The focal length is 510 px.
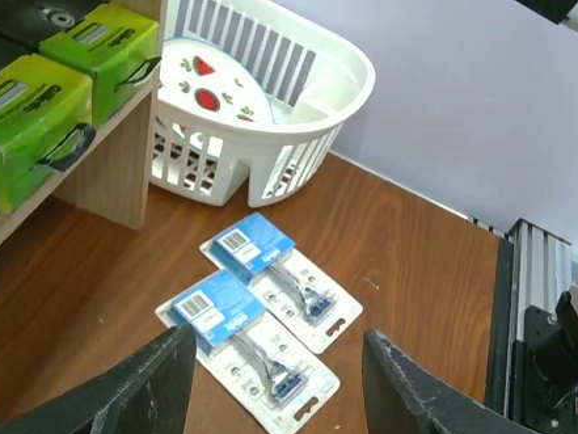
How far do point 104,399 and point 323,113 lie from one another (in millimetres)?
677

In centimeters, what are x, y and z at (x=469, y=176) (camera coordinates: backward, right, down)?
(-85.4, 30.4, -6.7)

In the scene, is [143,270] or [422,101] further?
[422,101]

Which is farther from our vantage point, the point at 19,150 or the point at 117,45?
the point at 117,45

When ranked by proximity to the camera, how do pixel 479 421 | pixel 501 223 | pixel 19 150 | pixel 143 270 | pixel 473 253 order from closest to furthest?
pixel 479 421
pixel 19 150
pixel 143 270
pixel 473 253
pixel 501 223

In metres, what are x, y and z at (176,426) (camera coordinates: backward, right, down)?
(-0.125, -0.028, 0.052)

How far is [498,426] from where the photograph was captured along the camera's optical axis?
0.249 ft

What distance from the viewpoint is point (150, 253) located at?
23.94 inches

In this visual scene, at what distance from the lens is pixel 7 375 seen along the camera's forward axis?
1.534 feet

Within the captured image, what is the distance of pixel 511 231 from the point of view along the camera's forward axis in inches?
34.49

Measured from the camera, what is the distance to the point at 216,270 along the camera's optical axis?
0.618m

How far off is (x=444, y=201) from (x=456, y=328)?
11.75 inches

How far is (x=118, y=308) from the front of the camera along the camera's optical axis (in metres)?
0.547

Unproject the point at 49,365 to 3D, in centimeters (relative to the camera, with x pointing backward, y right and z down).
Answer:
(-48.5, -23.0, 14.2)

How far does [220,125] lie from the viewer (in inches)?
22.02

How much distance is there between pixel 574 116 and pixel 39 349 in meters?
0.754

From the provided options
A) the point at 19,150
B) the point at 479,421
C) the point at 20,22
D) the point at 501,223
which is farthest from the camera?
the point at 501,223

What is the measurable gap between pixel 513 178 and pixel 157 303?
59.7cm

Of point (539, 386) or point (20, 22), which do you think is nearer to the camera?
point (20, 22)

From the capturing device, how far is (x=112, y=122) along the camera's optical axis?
0.431 meters

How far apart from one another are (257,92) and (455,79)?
29.9 cm

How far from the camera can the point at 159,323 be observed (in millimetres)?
548

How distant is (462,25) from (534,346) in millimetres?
453
